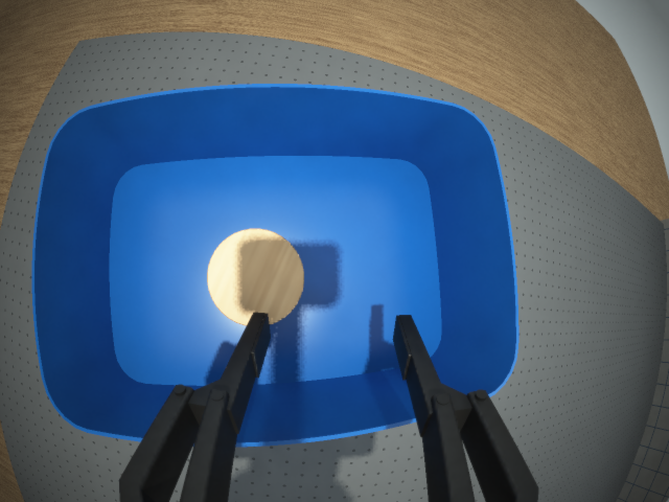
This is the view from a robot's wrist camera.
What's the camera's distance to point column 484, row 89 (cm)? Close to 117.2 cm.
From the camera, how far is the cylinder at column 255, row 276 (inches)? Depth: 6.1 in.
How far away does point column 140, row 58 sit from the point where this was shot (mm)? Around 196 mm.
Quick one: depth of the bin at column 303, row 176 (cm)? Somewhere near 21.1 cm.
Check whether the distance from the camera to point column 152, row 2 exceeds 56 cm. Yes.
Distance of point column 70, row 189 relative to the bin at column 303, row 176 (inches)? I'd say 6.4 in.
